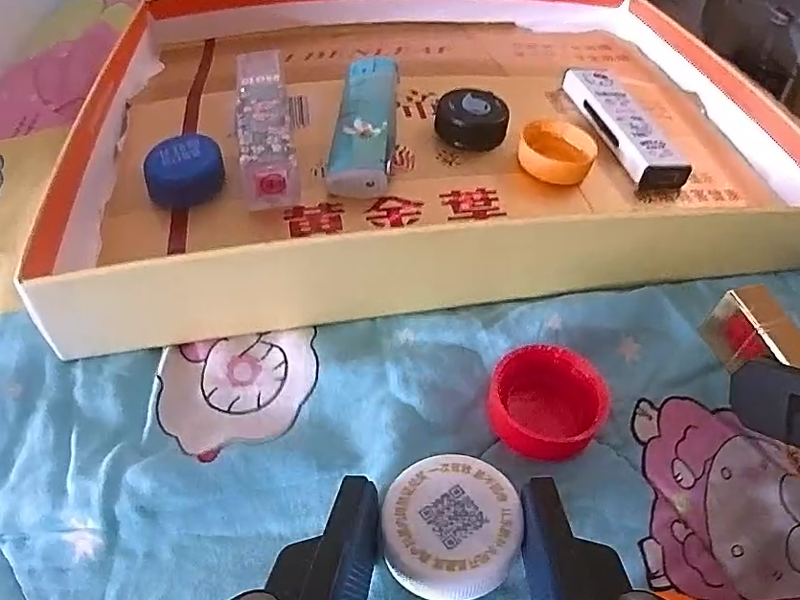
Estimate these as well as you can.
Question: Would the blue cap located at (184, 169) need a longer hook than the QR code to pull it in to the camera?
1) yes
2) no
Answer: 1

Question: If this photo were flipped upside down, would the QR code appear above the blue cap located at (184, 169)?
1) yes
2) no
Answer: 1

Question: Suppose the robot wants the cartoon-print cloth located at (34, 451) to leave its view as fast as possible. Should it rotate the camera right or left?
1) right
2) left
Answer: 1

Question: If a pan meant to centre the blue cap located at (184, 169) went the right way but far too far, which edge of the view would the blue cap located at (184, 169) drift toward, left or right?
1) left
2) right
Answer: 2

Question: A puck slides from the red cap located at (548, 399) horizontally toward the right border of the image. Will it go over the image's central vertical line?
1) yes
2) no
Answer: 2

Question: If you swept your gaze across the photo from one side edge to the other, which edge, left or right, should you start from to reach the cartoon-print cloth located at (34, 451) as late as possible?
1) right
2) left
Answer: 1

